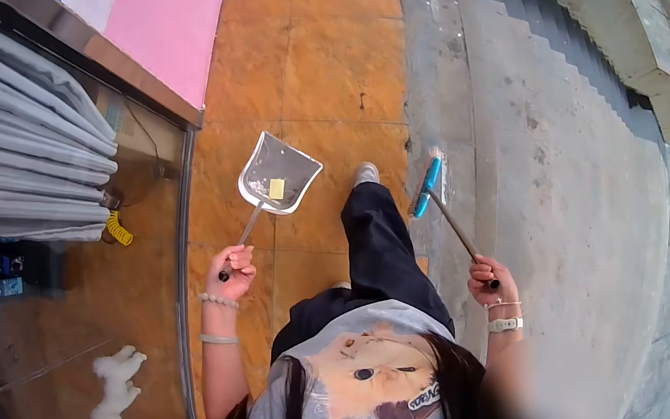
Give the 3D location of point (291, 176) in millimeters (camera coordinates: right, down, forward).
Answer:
(-168, -127, 1229)

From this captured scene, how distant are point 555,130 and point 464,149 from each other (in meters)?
1.096

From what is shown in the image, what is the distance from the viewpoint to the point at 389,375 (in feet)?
0.909

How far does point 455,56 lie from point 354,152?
2.684ft

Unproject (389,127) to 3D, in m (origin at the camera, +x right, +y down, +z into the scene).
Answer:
(0.253, -0.381, 1.437)

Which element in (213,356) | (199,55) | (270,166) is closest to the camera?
(213,356)

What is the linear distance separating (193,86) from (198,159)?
36.8 centimetres

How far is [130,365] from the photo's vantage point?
1.244 m

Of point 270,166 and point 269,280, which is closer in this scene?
point 270,166

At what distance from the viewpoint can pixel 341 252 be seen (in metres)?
1.421

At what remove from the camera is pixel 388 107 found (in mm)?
1418

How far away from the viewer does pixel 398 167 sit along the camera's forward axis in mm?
1423

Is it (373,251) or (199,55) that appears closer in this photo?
(373,251)

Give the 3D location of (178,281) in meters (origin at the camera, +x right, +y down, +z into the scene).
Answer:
(-0.766, 0.362, 1.410)

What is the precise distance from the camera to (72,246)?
1.318 meters

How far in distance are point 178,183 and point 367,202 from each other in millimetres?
910

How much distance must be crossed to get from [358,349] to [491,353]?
0.798 ft

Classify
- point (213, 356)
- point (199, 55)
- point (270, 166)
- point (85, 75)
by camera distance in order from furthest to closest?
point (199, 55) > point (270, 166) > point (85, 75) > point (213, 356)

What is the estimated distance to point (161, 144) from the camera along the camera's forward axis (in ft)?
4.216

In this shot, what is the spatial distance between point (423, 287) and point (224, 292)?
1.382 feet

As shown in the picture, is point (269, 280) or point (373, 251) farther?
point (269, 280)

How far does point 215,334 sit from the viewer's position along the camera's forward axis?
1.481 feet

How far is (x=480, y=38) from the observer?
1.539 metres
